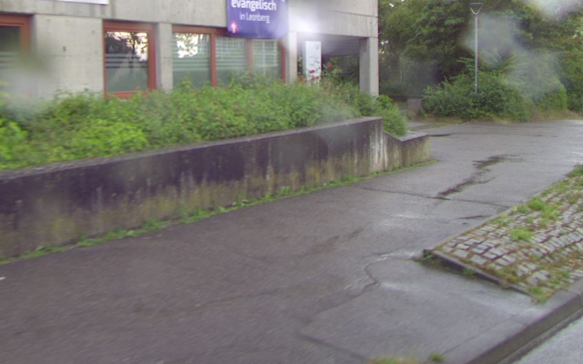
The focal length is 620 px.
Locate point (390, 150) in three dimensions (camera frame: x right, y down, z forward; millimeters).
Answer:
(1595, -534, 10728)

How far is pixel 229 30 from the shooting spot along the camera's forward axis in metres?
10.9

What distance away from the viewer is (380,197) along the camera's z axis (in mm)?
8130

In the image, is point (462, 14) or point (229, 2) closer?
point (229, 2)

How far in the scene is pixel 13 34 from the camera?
7.55 meters

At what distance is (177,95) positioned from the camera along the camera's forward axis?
7.92 metres

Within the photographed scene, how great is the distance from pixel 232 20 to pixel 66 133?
5403mm

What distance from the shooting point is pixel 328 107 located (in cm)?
933

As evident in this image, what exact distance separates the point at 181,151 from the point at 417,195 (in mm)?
3465

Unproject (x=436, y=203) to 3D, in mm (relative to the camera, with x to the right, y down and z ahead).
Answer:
(1702, 223, 7942)

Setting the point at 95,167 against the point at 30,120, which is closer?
the point at 95,167

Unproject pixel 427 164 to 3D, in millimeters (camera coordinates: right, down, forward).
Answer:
(2310, -322, 11350)

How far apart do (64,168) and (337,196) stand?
380 cm

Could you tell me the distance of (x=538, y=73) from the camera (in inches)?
1133

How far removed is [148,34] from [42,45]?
2105 millimetres

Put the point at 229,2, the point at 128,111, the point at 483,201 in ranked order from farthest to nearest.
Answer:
the point at 229,2 > the point at 483,201 > the point at 128,111

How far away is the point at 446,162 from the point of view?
11.8 m

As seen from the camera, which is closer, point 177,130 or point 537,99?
point 177,130

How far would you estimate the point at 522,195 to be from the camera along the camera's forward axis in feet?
27.7

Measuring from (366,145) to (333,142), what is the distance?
3.45ft

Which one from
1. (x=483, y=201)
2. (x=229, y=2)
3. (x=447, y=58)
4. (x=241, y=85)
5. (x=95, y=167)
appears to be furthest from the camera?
(x=447, y=58)

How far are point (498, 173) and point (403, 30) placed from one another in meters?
23.1

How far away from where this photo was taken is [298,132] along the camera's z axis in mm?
8250
